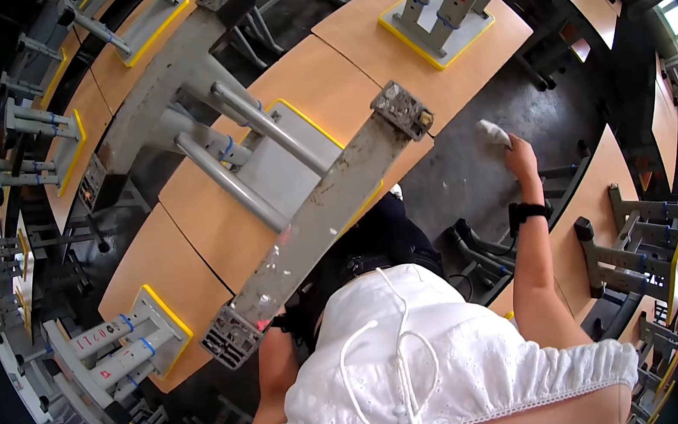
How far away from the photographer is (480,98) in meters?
1.289

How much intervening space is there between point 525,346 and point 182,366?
0.951 metres

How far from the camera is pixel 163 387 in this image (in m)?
0.674

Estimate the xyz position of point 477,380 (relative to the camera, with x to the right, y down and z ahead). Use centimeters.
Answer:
(11.0, 13.3, 15.7)

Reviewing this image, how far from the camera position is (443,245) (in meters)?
1.285

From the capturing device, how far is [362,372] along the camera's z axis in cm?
20.4

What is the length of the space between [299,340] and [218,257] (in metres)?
0.336

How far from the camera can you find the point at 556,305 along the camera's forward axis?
243 mm

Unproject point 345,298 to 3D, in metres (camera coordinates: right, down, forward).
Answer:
(0.010, 0.133, 0.392)

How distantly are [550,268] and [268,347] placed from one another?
49.3cm

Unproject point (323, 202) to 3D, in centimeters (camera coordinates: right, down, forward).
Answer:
(-1.3, -0.8, 21.7)

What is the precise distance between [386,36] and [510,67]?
1.236 meters

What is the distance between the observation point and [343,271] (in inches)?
18.20

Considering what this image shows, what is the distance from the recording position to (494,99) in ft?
4.266

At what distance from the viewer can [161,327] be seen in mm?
627

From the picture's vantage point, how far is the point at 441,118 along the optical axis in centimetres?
63.2

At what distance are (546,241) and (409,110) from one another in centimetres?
35.4
